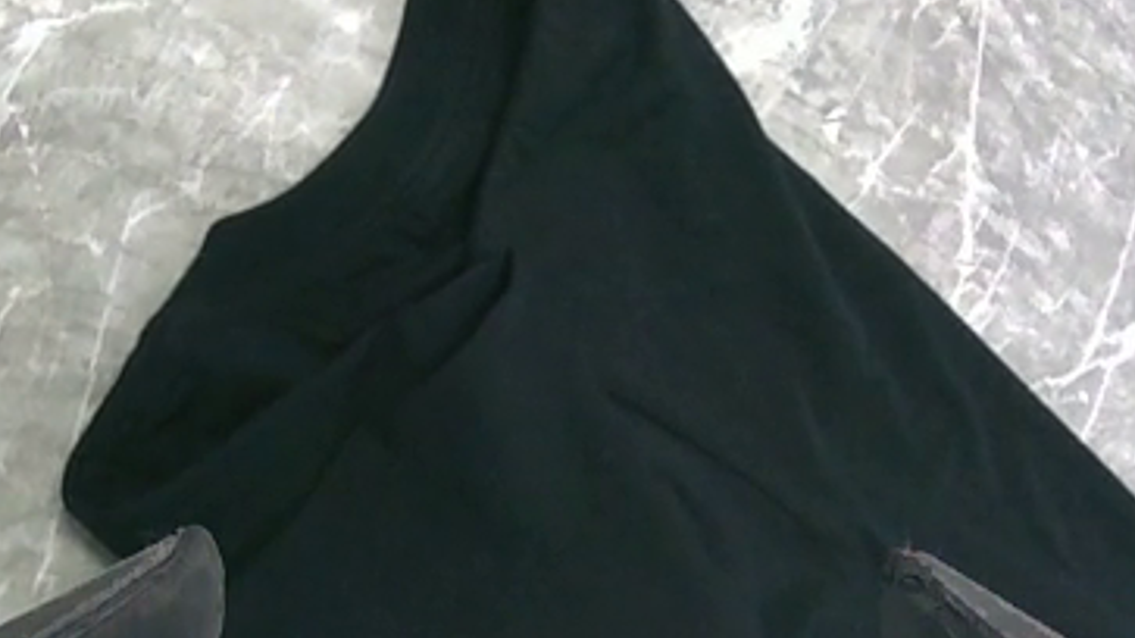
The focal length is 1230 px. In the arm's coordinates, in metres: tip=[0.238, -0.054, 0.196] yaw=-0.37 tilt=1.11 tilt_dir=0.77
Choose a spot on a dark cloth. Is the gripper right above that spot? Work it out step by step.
Dark cloth: pixel (554, 417)
Spot straight below the gripper: (78, 539)
Offset right in the image ≈ 0.133 m
Offset up in the image ≈ 0.036 m
Image right, in the arm's axes = (cos(yaw), sin(yaw)) = (cos(-0.37), sin(-0.37)) = (0.932, -0.362)
Image up, in the arm's axes = (-sin(yaw), cos(yaw)) = (0.362, 0.932)
Move = offset right · image right + offset up · image up = 0.133 · (0.932, -0.362) + 0.036 · (0.362, 0.932) = (0.137, -0.015) m
Target = tip + move = (0.238, -0.054) + (0.137, -0.015) = (0.375, -0.069) m
Distance to move = √(0.137² + (-0.015)²) = 0.138 m
Lined up (within 0.02 m)? 0.138 ≥ 0.02, so no
